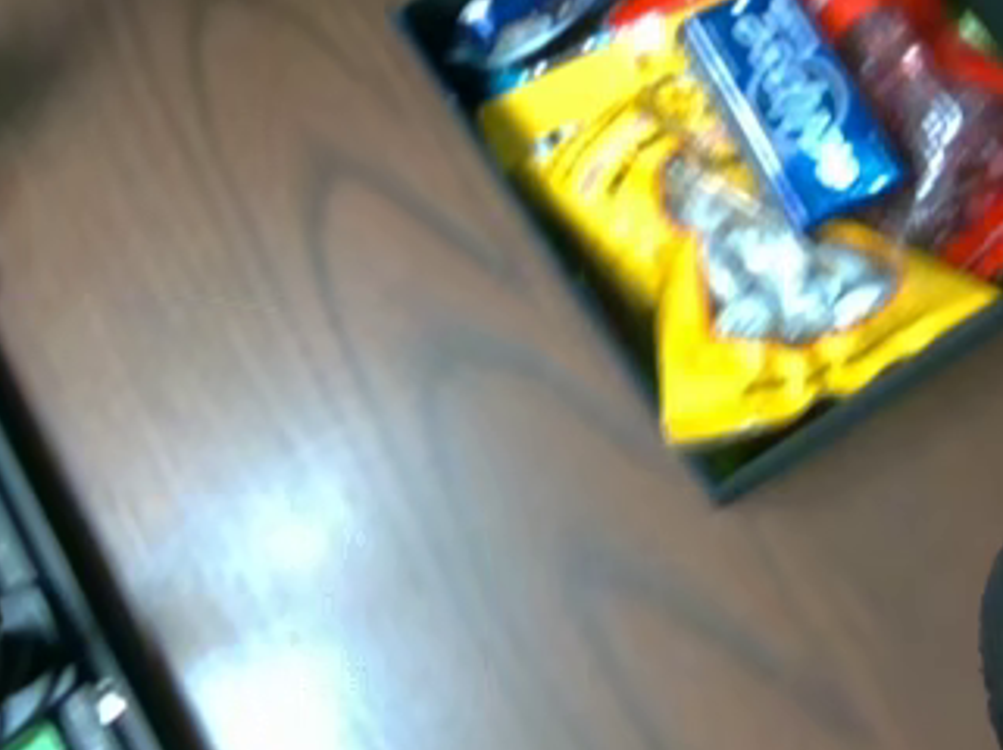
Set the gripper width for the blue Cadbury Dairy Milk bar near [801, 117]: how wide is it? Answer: The blue Cadbury Dairy Milk bar near [801, 117]: about 1.5 inches.
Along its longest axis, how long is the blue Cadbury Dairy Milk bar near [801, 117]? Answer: I'd say 3.0 inches.
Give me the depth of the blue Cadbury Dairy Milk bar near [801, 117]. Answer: The camera is 12.2 inches from the blue Cadbury Dairy Milk bar near [801, 117].
